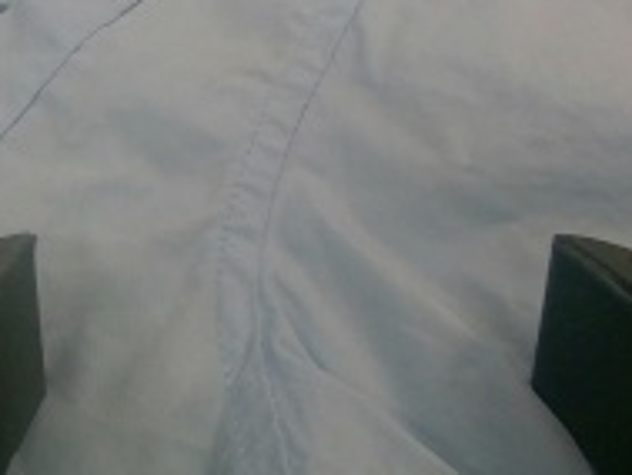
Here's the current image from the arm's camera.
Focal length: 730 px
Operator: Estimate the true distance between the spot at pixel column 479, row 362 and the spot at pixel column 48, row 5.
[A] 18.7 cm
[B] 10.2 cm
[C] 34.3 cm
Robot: B
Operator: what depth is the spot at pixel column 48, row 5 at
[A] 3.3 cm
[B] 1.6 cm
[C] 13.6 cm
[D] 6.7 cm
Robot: C
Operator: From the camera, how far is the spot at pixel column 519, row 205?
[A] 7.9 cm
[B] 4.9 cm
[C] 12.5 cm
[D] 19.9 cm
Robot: C
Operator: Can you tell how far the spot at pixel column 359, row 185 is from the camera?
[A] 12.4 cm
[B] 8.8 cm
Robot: A
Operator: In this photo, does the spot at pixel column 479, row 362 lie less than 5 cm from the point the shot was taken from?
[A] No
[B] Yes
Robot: A
